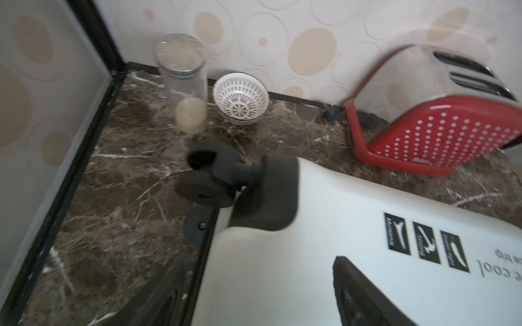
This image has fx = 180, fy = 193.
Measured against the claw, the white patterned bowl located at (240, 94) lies left.
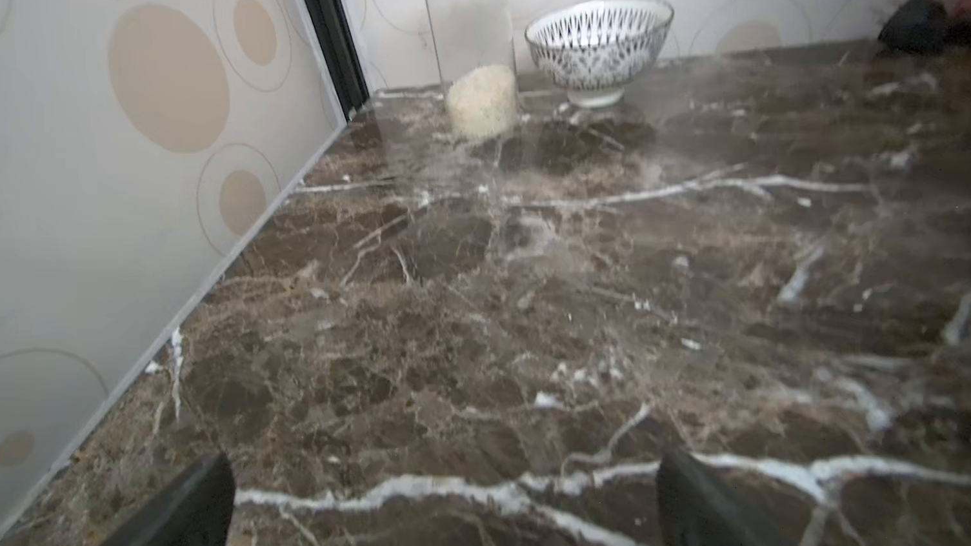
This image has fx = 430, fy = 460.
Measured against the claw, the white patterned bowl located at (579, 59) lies right.
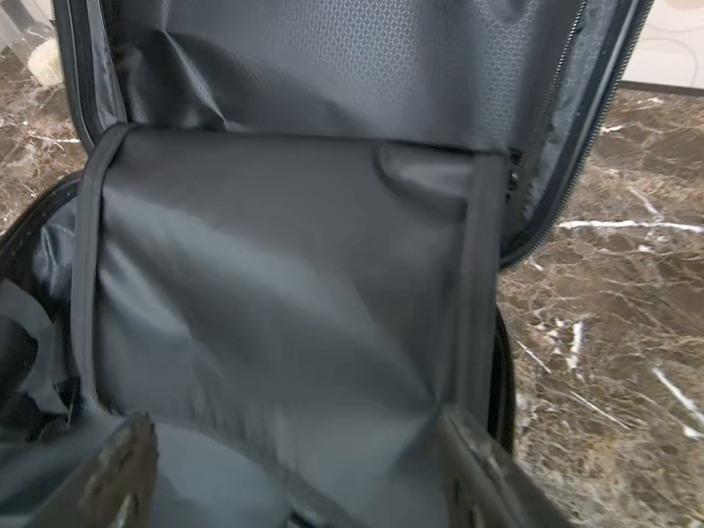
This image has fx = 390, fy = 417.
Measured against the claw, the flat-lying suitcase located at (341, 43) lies right.
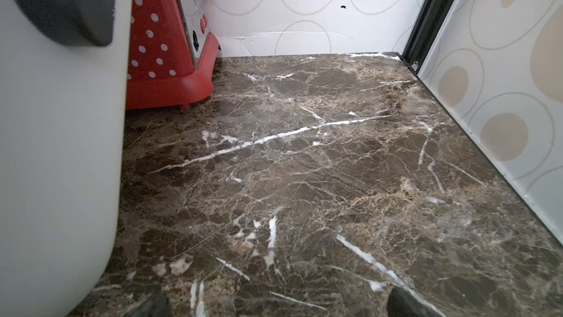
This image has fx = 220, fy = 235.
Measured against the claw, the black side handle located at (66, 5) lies left.
